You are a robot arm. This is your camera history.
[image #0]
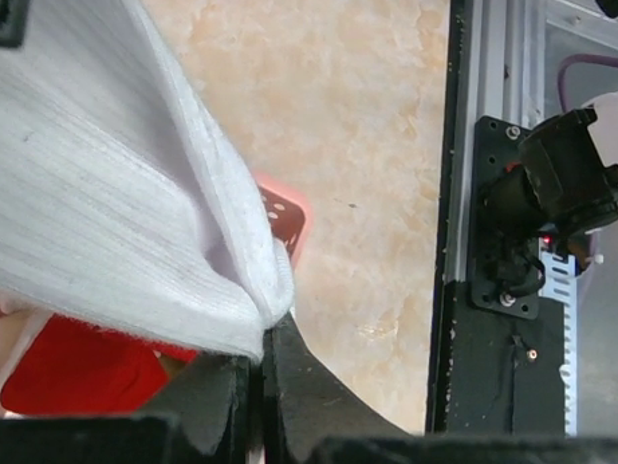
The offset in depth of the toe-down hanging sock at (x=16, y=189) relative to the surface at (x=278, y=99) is -18 inches.
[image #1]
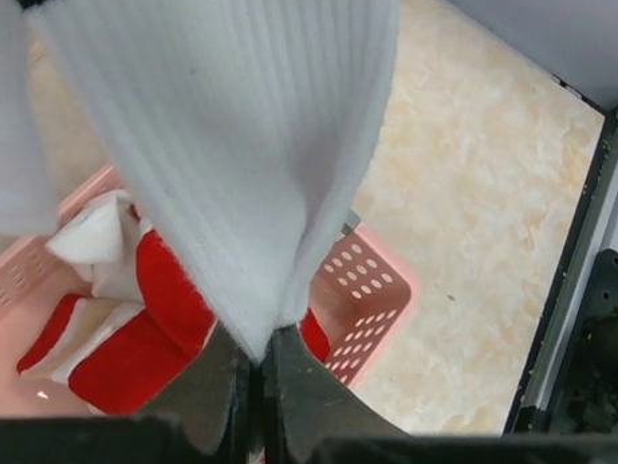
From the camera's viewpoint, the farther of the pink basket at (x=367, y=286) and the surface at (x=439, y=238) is the surface at (x=439, y=238).
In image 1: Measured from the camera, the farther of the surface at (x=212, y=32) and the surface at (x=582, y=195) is the surface at (x=582, y=195).
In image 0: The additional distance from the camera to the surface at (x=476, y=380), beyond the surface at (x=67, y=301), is 17 inches.
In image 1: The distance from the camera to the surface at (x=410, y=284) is 16 inches.
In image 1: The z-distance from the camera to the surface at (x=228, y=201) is 4 inches.
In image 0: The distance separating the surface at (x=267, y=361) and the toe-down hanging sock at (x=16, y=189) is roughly 2 inches.
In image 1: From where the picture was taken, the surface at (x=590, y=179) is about 24 inches away.
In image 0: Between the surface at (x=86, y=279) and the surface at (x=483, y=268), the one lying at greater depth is the surface at (x=483, y=268).
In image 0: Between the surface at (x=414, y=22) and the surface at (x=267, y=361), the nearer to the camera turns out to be the surface at (x=267, y=361).
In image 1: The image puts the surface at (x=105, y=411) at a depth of 12 inches.
